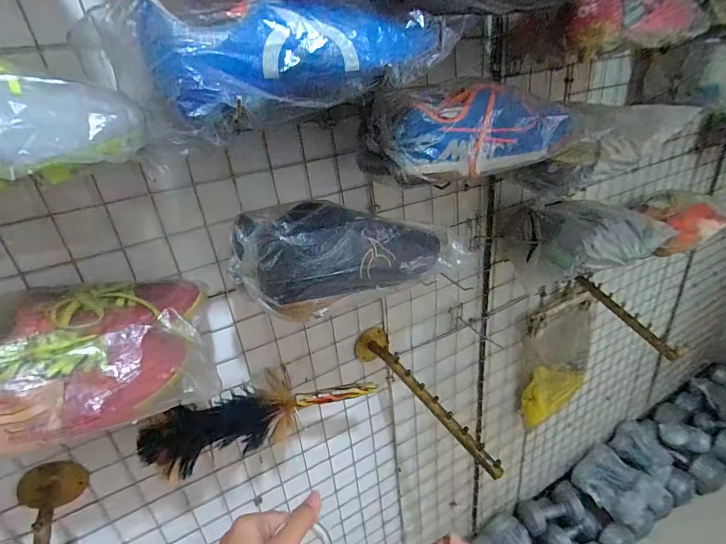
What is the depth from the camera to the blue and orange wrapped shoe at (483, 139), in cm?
44.4
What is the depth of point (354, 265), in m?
0.401
